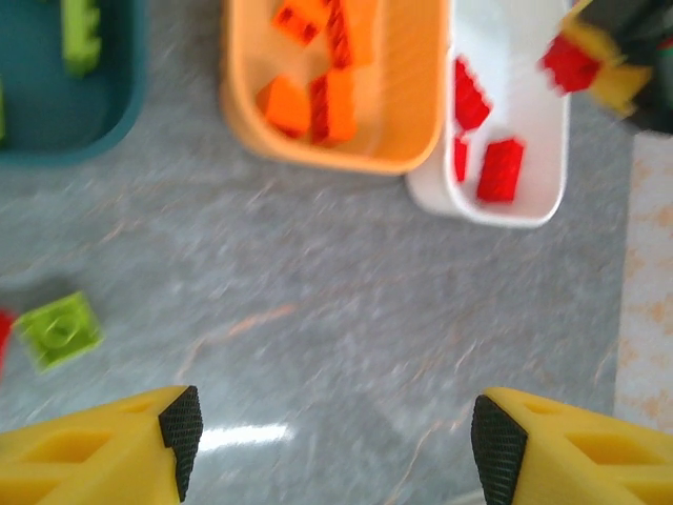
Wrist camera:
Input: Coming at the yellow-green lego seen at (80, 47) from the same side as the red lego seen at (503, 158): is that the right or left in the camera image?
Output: right
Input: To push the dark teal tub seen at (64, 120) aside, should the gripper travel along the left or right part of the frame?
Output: left
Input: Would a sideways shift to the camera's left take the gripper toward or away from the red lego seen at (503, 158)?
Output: away from
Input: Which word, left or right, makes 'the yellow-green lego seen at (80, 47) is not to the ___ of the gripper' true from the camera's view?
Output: right
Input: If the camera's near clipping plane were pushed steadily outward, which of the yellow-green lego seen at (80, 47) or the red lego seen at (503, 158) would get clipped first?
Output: the yellow-green lego
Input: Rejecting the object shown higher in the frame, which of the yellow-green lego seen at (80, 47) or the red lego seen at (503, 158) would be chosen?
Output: the red lego
